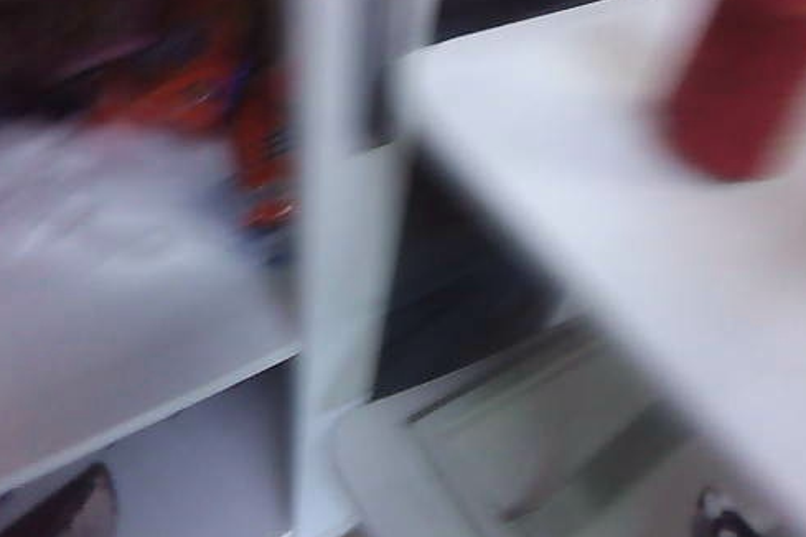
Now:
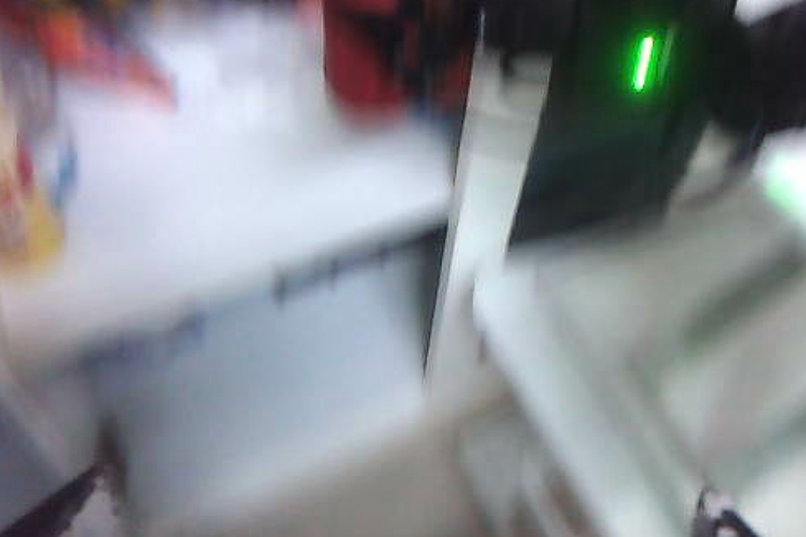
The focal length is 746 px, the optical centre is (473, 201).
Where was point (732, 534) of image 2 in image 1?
on the gripper
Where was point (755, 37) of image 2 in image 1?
moved
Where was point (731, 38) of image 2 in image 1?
moved
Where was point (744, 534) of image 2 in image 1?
on the gripper
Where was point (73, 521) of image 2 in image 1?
on the gripper
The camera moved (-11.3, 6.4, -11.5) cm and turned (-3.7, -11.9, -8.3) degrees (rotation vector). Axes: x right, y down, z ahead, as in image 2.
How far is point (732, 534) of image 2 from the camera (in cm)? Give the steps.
Match in image 1: it moves with the camera, so can't triangulate
Depth by eye ≈ 9.2 cm
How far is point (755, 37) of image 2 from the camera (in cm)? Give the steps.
Match in image 1: it moved, so can't triangulate
Depth by eye ≈ 35.8 cm
